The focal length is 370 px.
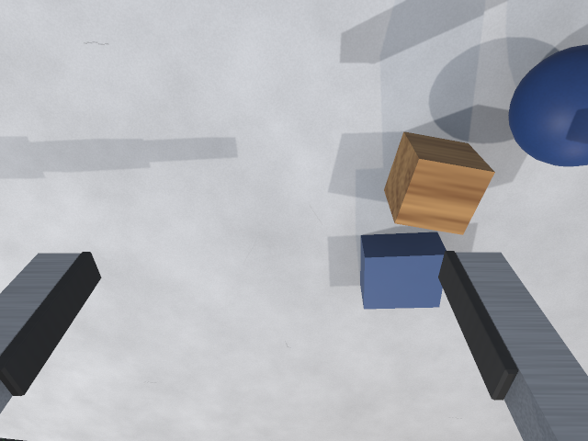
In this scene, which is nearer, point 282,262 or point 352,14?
point 352,14

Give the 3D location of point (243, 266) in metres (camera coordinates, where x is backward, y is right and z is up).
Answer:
(-0.215, -0.029, -0.027)

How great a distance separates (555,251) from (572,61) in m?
0.11

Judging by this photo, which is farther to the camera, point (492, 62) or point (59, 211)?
point (59, 211)

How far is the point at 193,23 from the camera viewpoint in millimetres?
148

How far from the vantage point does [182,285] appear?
8.87 inches

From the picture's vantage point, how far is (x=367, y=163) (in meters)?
0.18

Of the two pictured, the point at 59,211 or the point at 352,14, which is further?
the point at 59,211

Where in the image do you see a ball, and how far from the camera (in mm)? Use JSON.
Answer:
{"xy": [554, 109], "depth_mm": 124}

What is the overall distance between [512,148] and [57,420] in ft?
1.29

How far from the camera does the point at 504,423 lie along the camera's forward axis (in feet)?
0.94

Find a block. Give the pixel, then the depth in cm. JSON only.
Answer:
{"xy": [435, 183], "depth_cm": 14.7}

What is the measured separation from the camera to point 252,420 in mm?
303

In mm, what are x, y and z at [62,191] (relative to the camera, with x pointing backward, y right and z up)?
(-193, -120, 15)

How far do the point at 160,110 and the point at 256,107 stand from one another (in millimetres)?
44

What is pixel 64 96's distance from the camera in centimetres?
16.6

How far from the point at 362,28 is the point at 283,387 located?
241 mm

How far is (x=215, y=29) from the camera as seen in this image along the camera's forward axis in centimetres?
14.8

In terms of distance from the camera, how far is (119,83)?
0.16 meters
